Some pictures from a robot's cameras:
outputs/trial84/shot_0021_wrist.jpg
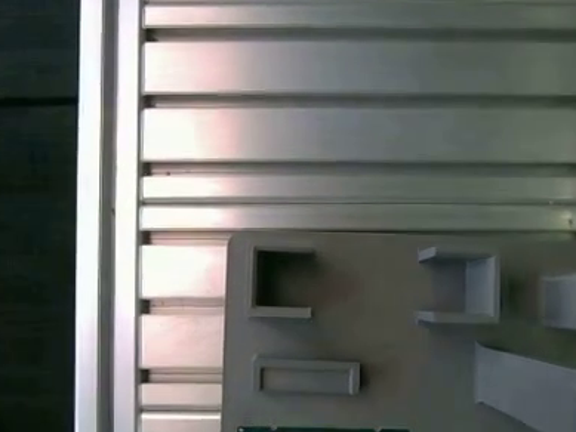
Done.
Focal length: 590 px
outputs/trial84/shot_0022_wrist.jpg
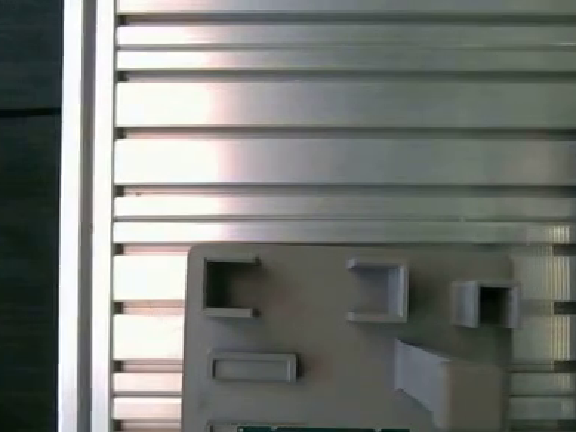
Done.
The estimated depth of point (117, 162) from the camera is 40.9 cm.
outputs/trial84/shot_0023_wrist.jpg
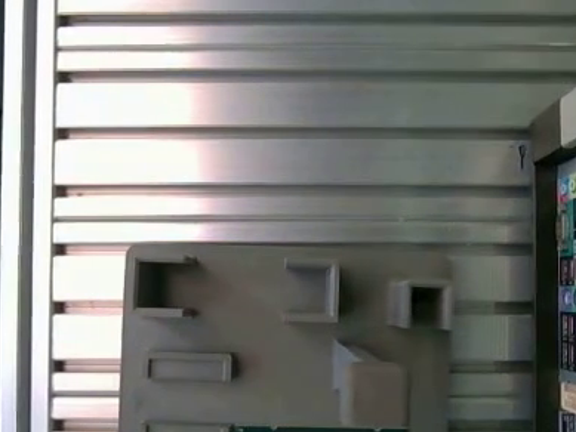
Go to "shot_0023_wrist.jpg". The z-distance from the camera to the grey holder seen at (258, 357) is 38.3 cm.
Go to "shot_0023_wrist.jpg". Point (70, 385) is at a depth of 38.9 cm.
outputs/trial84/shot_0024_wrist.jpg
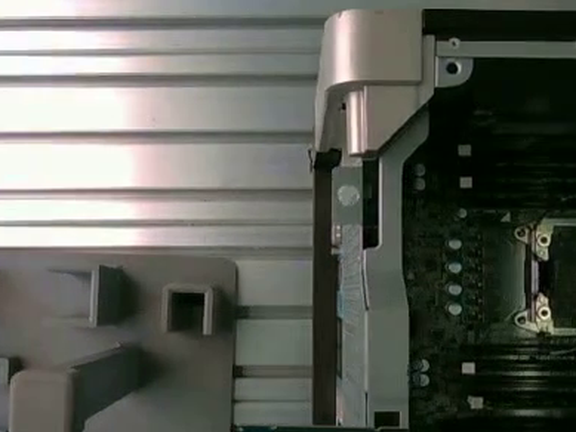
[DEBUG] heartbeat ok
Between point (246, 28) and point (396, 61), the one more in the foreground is point (396, 61).
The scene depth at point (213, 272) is 39.2 cm.
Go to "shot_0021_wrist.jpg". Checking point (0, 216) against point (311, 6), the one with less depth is point (311, 6).
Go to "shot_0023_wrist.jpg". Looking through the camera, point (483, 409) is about 38.5 cm away.
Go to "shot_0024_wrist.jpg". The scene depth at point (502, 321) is 37.0 cm.
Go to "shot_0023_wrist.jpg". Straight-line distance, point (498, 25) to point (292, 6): 14.3 cm.
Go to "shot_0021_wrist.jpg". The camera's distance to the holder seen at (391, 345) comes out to 32.4 cm.
